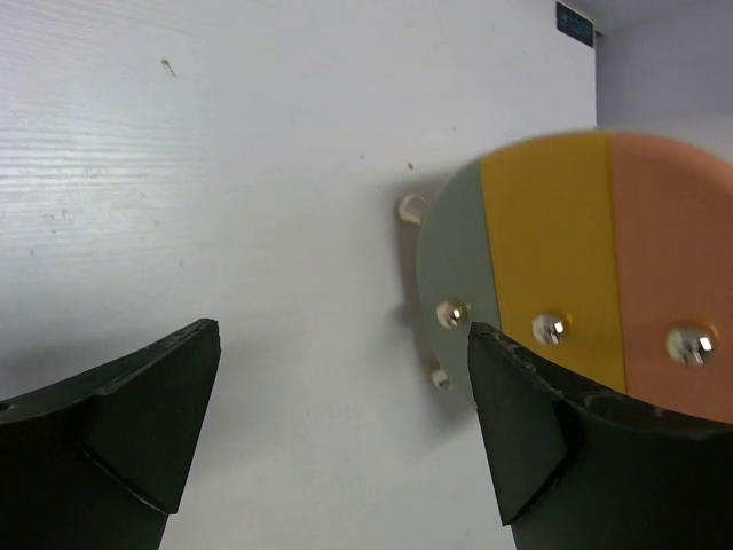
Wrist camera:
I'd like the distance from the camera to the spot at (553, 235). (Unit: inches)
10.6 in.
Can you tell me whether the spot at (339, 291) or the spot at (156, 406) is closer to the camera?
The spot at (156, 406).
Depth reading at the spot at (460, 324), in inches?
13.4 in.
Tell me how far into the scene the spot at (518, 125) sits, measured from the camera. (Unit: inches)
19.4 in.
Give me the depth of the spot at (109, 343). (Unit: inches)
9.6 in.
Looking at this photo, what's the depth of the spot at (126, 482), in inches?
3.6 in.
